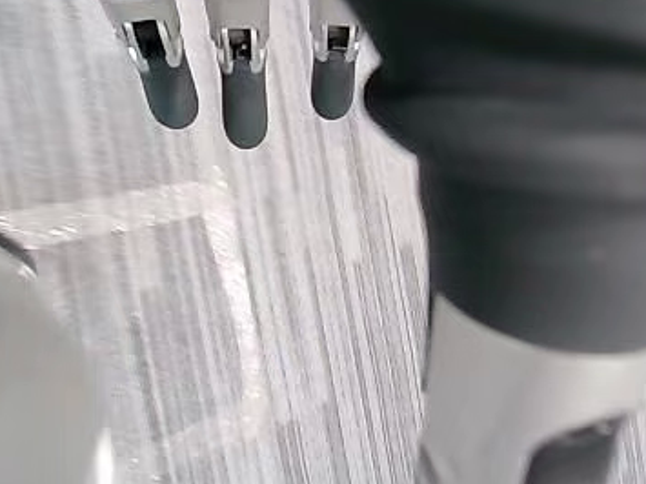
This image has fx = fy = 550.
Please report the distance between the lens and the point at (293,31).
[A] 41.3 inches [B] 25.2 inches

B

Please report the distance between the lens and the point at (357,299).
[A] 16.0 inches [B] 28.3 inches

B

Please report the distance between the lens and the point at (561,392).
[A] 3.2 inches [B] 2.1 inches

A

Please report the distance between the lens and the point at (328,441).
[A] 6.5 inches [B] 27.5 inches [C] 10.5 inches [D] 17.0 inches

B

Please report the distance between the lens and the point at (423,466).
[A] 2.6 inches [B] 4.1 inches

B

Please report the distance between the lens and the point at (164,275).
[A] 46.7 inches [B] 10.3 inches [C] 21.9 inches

C

